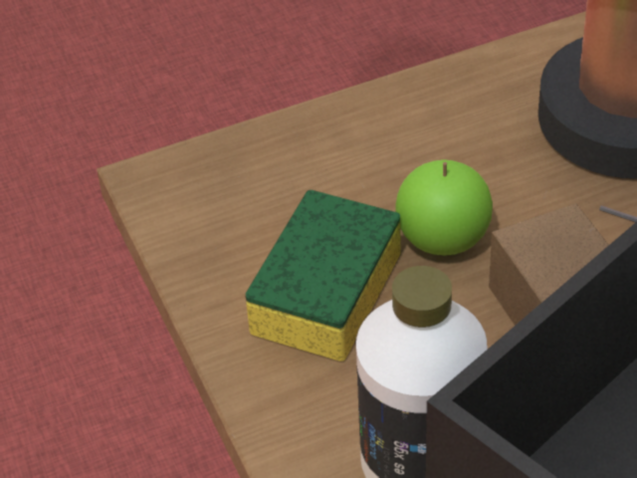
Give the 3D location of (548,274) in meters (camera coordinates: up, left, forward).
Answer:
(-0.021, -0.134, 0.880)

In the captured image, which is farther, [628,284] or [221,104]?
[221,104]

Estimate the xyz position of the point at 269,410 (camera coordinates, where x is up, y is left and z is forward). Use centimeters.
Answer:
(-10.1, 2.9, 88.4)

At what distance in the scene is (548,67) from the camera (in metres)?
1.033

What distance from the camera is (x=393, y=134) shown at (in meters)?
1.044

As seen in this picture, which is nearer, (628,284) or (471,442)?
(471,442)

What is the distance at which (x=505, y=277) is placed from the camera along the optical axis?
909 mm

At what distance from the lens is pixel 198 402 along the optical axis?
72.53 inches

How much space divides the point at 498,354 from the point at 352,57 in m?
1.570

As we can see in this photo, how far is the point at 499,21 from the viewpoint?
7.646 ft

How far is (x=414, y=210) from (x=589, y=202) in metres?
0.133

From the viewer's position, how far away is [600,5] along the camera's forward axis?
94.9cm

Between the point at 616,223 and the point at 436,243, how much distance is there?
0.128 m

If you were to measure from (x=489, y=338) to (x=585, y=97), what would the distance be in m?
0.197

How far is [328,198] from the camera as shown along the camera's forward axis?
0.951 m

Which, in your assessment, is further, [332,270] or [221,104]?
[221,104]

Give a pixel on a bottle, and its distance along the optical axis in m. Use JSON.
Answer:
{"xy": [409, 368], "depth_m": 0.760}

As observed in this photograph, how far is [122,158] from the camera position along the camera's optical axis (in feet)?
7.059
